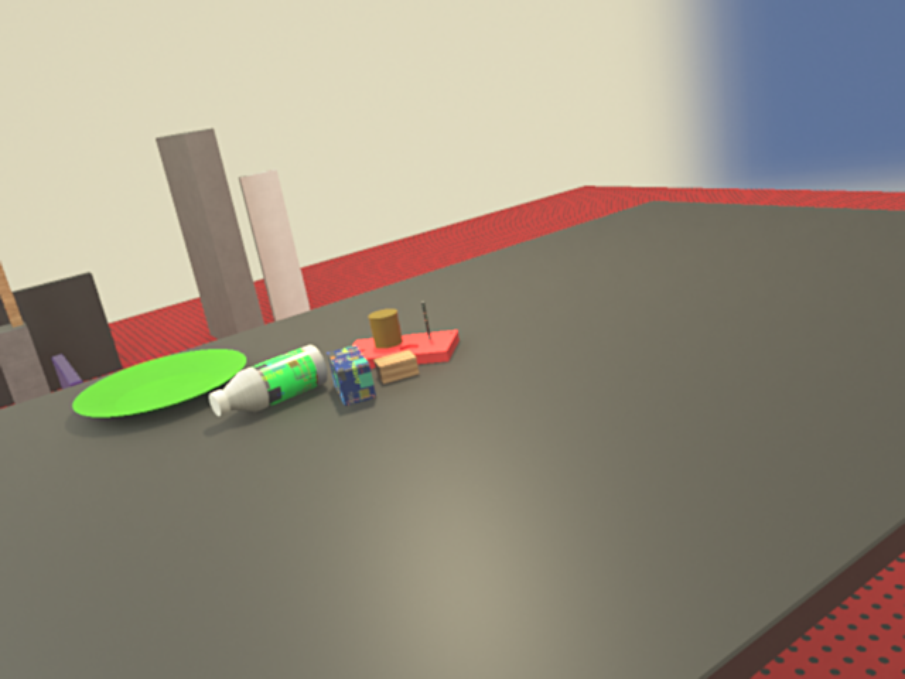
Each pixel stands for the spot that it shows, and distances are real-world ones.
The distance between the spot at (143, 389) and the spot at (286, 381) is 296 mm.
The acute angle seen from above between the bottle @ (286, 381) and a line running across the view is 39°.
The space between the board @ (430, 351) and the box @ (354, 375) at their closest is 32 mm.
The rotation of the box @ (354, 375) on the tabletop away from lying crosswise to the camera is 73°.
